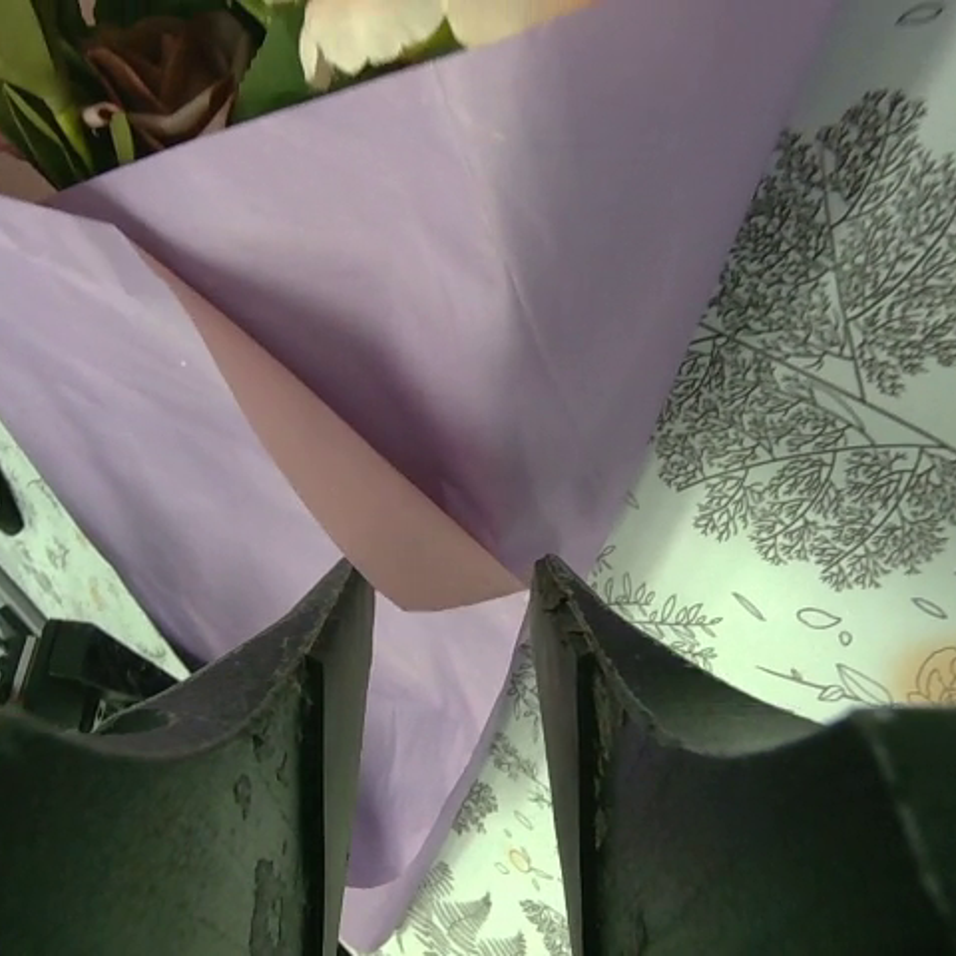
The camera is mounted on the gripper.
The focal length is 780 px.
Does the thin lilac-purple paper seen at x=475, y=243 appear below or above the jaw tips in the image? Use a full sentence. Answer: The thin lilac-purple paper seen at x=475, y=243 appears above the jaw tips in the image.
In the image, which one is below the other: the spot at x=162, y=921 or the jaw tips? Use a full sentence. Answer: In the image, the spot at x=162, y=921 is below the jaw tips.
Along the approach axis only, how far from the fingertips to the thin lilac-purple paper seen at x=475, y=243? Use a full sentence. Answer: Along the tool axis, the thin lilac-purple paper seen at x=475, y=243 sits beyond the tool tip by 1.0 in.
